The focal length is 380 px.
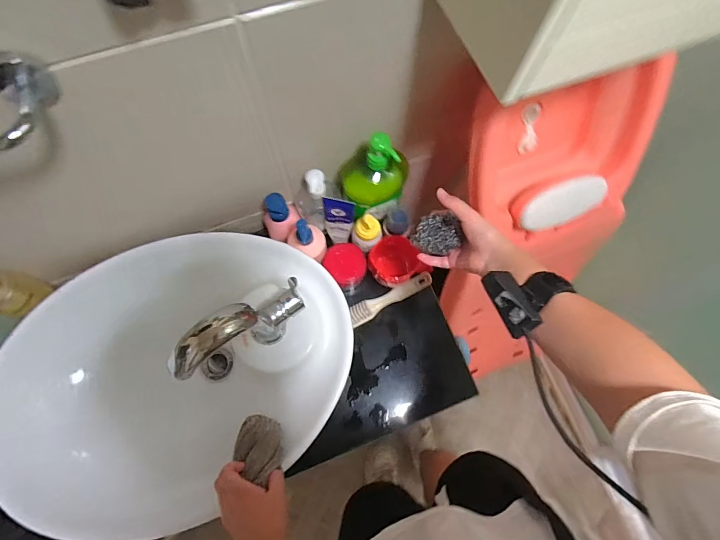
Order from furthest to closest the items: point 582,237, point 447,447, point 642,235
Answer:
point 447,447
point 582,237
point 642,235

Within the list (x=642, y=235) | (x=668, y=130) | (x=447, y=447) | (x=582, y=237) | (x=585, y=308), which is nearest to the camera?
(x=585, y=308)

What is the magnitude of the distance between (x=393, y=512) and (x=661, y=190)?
2.400ft

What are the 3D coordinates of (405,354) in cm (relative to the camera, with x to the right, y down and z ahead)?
(8.8, 16.5, 74.1)

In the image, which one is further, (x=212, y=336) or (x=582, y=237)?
(x=582, y=237)

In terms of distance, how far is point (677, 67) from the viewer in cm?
58.6

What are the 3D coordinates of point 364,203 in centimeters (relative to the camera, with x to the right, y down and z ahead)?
(0.8, -12.2, 69.2)

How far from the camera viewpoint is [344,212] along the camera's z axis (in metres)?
0.682

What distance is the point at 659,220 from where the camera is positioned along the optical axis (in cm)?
66.0

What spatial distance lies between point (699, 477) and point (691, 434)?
0.024 m

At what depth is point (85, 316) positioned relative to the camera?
0.640 metres

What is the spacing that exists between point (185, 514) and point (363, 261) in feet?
1.741

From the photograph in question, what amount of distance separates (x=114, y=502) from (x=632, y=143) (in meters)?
1.058

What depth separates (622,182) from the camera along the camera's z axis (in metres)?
0.716

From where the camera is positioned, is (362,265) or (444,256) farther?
(362,265)

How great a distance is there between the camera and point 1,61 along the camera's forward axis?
0.332 metres

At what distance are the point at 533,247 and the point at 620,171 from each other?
0.668 ft

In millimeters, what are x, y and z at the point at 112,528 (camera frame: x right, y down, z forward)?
(-375, 391, 577)

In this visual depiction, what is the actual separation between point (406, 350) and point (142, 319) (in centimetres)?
48.7

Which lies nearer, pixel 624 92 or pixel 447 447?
pixel 624 92

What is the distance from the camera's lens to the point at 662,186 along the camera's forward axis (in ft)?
2.121

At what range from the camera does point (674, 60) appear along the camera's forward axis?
23.03 inches

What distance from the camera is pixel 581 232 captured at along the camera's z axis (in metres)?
0.769
